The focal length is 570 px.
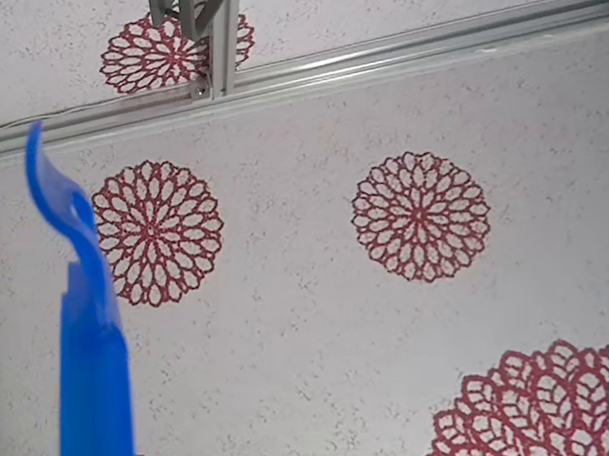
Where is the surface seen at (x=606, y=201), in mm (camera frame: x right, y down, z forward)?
(373, -29, 940)

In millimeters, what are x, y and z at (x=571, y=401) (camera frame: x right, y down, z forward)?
(316, 211, 869)

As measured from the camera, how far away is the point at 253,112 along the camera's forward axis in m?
0.880

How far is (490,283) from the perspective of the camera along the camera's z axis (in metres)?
0.887

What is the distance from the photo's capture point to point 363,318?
843 millimetres

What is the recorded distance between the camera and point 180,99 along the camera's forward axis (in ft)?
2.761

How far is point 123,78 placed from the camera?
0.773 meters

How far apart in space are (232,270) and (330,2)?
345mm

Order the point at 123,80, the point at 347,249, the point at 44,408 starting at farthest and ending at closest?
the point at 347,249, the point at 123,80, the point at 44,408

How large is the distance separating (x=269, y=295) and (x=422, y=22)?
40.7 cm

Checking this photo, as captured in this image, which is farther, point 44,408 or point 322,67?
point 322,67

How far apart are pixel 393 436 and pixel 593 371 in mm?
261

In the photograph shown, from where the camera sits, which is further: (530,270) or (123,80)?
(530,270)

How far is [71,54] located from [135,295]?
0.321 metres

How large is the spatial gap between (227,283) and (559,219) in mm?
446

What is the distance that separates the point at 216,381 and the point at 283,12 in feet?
1.505

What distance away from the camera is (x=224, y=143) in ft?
2.826

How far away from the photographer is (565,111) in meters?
0.961

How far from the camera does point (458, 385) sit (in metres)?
0.848

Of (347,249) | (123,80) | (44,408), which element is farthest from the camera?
(347,249)

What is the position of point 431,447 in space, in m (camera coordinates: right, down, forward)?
(0.151, 0.268, 0.823)

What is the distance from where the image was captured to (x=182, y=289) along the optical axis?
803mm
